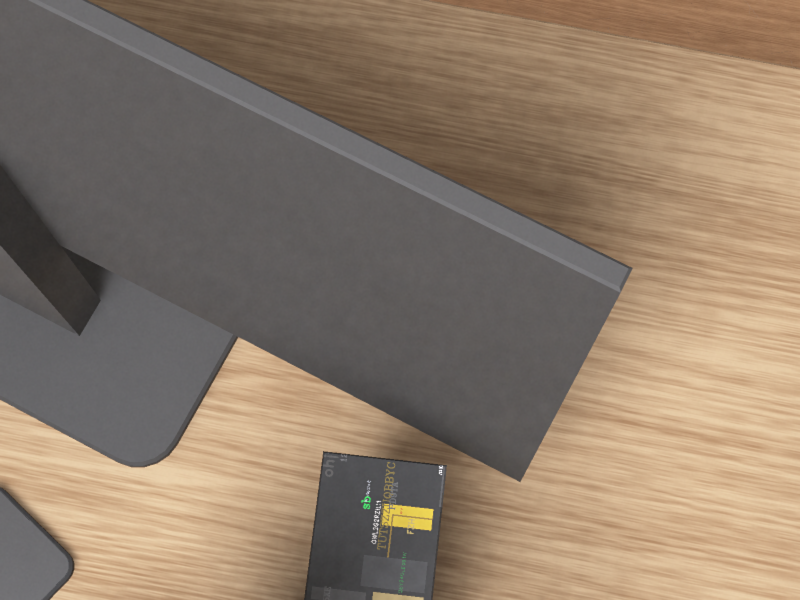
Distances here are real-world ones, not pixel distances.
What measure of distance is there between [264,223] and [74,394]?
384 mm

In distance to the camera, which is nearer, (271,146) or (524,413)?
(271,146)

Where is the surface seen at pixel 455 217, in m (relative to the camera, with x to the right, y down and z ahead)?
(0.016, -0.023, 0.430)

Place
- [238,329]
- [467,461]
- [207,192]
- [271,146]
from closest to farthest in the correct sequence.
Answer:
[271,146] → [207,192] → [238,329] → [467,461]

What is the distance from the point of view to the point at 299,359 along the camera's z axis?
765 millimetres

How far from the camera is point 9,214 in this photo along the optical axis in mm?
716

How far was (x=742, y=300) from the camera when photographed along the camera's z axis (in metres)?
0.916

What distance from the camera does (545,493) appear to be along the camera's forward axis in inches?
34.89

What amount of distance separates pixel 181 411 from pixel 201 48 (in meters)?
0.236

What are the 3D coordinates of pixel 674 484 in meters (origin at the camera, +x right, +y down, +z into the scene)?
(0.161, 0.108, 0.887)

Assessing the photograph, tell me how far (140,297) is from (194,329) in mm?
39

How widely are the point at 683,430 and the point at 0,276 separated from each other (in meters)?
0.403

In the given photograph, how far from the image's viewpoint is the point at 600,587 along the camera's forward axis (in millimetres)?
872

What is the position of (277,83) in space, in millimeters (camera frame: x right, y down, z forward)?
(-77, -136, 953)

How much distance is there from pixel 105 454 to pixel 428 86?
0.302 metres

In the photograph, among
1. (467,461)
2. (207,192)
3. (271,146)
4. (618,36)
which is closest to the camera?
(271,146)

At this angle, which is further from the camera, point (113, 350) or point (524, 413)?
point (113, 350)

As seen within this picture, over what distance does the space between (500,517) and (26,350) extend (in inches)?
11.70

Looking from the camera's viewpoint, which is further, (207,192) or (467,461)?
(467,461)

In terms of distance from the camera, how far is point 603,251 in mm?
924

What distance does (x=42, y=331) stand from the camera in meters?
0.902

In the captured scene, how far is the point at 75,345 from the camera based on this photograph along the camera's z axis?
89.9 cm

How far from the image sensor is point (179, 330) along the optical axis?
90.2 centimetres
